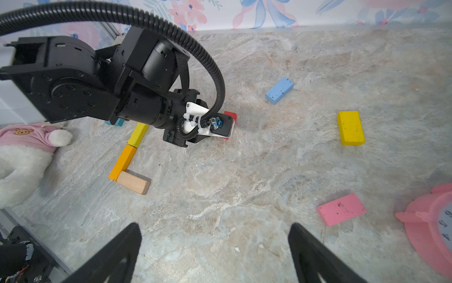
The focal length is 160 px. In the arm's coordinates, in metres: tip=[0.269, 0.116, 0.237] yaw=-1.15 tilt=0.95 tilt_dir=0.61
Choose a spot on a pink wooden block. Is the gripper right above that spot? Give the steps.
Pink wooden block: at (341, 209)
Where the gripper would land: (248, 228)
Gap right in the picture ~ 0.151 m
Gap up in the picture ~ 0.029 m
Picture right, in the arm's axes = (cos(yaw), sin(yaw)) = (cos(-1.15), sin(-1.15)) = (0.408, -0.913)
Picture up, in the arm's axes = (-sin(yaw), cos(yaw)) = (0.913, 0.408)
Move = gap right * picture right + gap up * picture up = 0.151 * (0.408, -0.913) + 0.029 * (0.913, 0.408) = (0.088, -0.126) m
Goal = tip + move = (0.269, 0.116) + (0.088, -0.126) = (0.357, -0.010) m
Length of the move = sqrt(0.088**2 + (-0.126)**2) = 0.154 m
Lined up (within 0.02 m)? 0.154 >= 0.02, so no
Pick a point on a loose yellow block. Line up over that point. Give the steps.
Loose yellow block: at (351, 127)
Where the gripper would land: (248, 228)
Gap right in the picture ~ 0.204 m
Gap up in the picture ~ 0.161 m
Picture right, in the arm's axes = (cos(yaw), sin(yaw)) = (cos(-1.15), sin(-1.15)) = (0.408, -0.913)
Picture up, in the arm's axes = (-sin(yaw), cos(yaw)) = (0.913, 0.408)
Move = gap right * picture right + gap up * picture up = 0.204 * (0.408, -0.913) + 0.161 * (0.913, 0.408) = (0.230, -0.121) m
Goal = tip + move = (0.269, 0.116) + (0.230, -0.121) = (0.499, -0.005) m
Length of the move = sqrt(0.230**2 + (-0.121)**2) = 0.260 m
Already lined up (within 0.02 m)? 0.260 >= 0.02, so no
